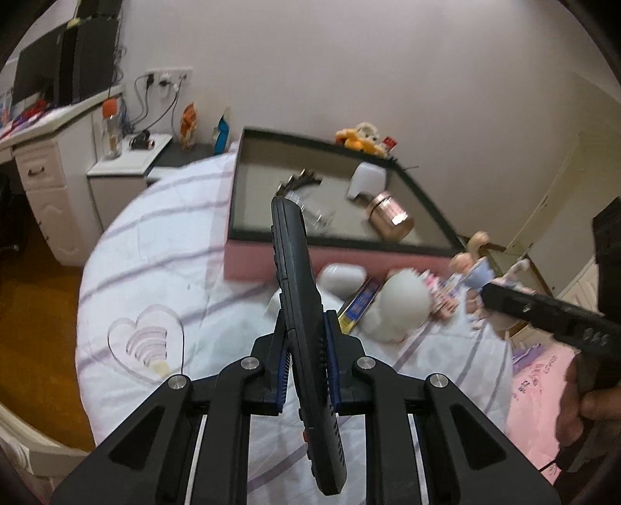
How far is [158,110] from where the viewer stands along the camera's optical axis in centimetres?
83.0

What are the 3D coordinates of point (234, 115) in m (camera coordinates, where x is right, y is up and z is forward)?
(-0.336, 0.667, 0.966)

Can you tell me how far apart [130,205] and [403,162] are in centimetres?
143.8

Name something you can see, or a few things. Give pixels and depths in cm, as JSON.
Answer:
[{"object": "black remote", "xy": [299, 280], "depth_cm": 10.1}]

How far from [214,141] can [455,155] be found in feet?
4.79

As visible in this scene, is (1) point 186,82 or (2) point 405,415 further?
(1) point 186,82

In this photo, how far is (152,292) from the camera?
0.17 metres

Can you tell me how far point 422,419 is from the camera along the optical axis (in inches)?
2.30

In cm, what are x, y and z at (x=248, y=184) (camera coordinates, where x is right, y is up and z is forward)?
(-7.6, 9.6, 30.6)

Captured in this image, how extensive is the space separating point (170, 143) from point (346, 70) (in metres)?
0.91

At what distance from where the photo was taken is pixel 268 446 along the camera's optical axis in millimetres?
118

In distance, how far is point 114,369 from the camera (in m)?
0.12

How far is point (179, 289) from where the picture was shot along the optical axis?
0.582 feet

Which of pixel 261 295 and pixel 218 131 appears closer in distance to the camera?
pixel 261 295

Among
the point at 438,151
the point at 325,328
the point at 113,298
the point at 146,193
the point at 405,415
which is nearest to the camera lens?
the point at 405,415

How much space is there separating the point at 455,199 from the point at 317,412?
77.35 inches

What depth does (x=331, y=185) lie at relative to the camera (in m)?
0.37

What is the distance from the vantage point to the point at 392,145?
1147 mm
